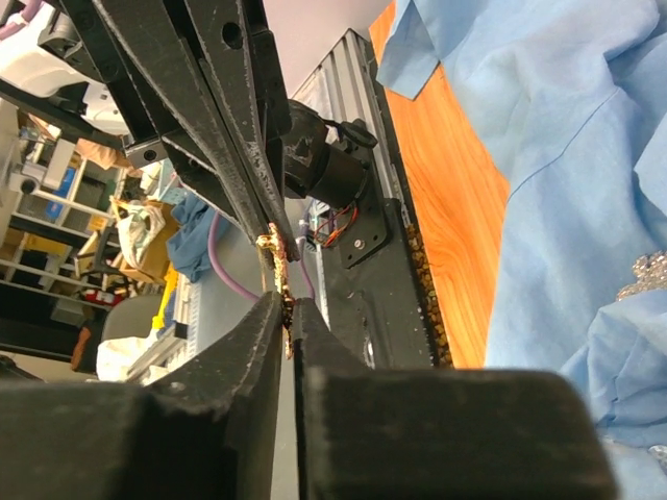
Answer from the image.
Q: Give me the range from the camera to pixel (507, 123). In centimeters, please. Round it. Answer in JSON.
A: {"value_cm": 38}
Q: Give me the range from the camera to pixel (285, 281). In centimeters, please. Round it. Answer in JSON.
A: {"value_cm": 16}
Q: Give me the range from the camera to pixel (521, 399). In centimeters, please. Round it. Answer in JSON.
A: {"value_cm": 3}
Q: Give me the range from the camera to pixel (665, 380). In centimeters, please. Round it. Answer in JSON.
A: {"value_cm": 21}
